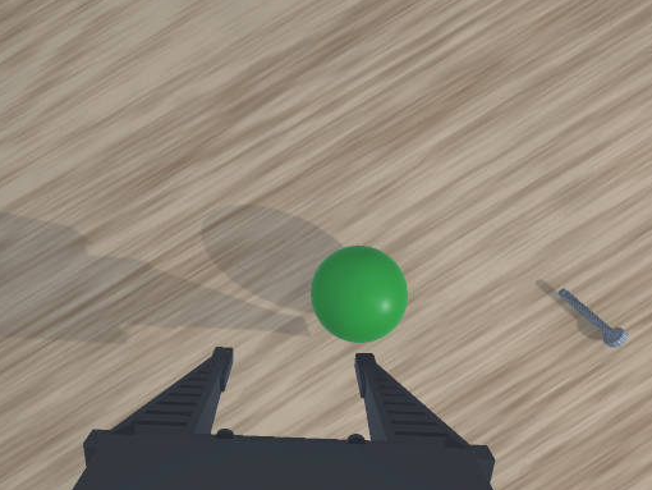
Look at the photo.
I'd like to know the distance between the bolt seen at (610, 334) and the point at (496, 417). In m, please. around 0.062 meters
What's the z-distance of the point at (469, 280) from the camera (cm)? around 18.9 centimeters
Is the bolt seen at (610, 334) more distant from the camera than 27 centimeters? no
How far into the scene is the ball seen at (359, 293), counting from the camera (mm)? around 146 millimeters
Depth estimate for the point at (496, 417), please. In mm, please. around 186 millimeters
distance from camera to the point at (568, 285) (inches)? around 7.5 inches
